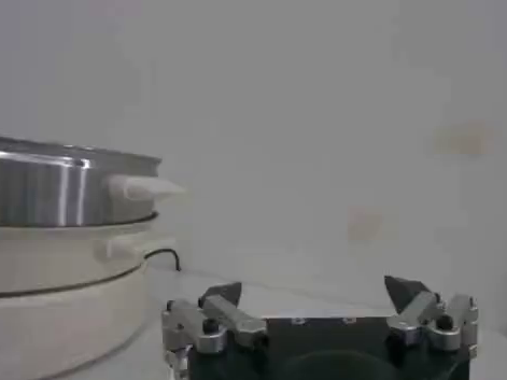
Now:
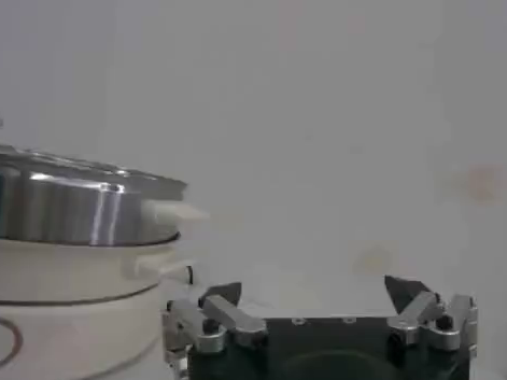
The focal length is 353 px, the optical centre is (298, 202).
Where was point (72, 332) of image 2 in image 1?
[44, 322]
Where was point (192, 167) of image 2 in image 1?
[168, 148]
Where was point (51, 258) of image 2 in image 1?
[9, 243]
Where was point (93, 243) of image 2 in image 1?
[60, 224]
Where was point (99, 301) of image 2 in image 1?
[72, 288]
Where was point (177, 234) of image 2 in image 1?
[153, 213]
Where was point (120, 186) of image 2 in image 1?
[84, 161]
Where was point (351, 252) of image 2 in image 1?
[341, 222]
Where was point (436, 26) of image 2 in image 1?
out of view
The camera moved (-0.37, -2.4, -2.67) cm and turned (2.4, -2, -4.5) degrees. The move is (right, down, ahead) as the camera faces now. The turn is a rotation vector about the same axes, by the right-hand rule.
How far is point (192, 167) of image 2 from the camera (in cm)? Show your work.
In image 1: (168, 148)
Lens distortion: small
With the camera's turn undone = (168, 148) rotated by (-2.4, 2, 4.5) degrees = (187, 154)
Disparity in y = 154 - 167 = -13 px
Pixels from centre = 154 - 202 = -48 px
Depth = (focal length * move down - pixels from centre * move ahead) / disparity = (353 * (-2.4) - (-48) * (-2.67)) / (-13) = (-847.2 - 128.16) / (-13) = -975.36 / (-13) = 75.0 cm
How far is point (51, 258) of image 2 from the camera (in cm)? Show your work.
In image 1: (9, 243)
Lens distortion: too large to triangulate
Depth by eye ≈ 32.2 cm
